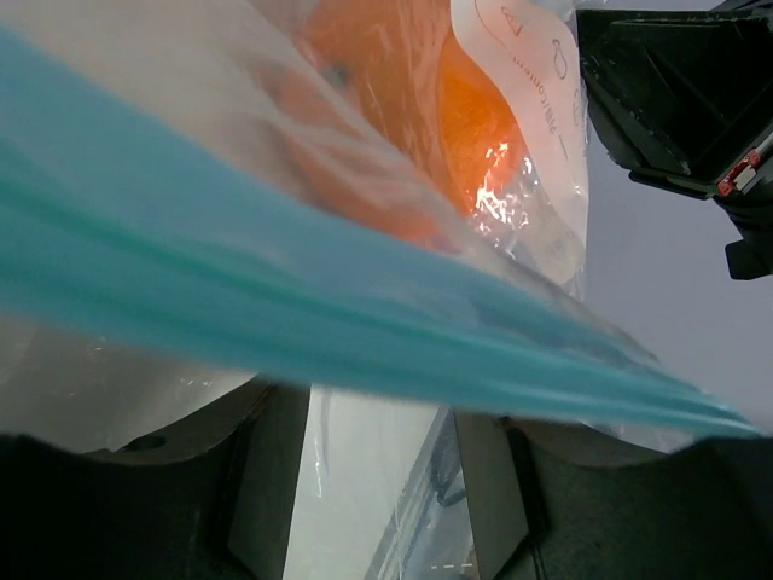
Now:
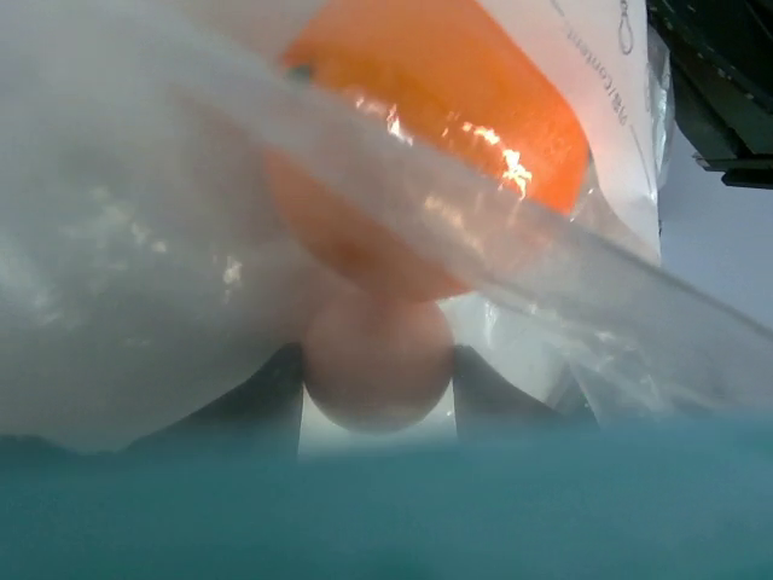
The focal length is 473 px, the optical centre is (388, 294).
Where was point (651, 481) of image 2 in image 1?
on the gripper
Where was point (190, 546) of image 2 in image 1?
on the gripper
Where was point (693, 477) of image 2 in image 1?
on the gripper
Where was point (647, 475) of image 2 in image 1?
on the gripper
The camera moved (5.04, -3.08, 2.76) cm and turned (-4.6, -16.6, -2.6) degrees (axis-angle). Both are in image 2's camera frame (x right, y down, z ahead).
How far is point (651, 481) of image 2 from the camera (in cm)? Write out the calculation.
In image 1: it moves with the camera, so can't triangulate
Depth by eye ≈ 4.3 cm
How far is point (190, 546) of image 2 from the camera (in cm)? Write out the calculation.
In image 1: it moves with the camera, so can't triangulate
Depth by eye ≈ 6.1 cm
